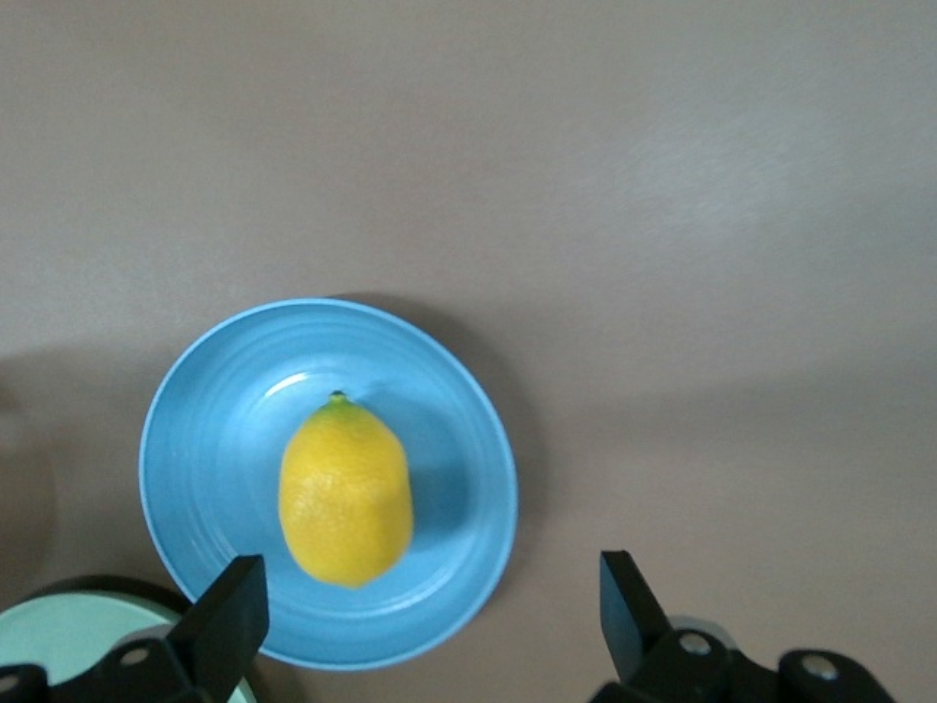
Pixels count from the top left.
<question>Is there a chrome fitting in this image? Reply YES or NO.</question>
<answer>NO</answer>
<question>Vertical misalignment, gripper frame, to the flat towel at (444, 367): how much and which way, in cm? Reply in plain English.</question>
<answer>No flat towel in view, so I can't say.</answer>
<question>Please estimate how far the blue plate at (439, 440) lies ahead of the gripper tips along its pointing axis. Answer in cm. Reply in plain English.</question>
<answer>I'd say 12.7 cm.</answer>
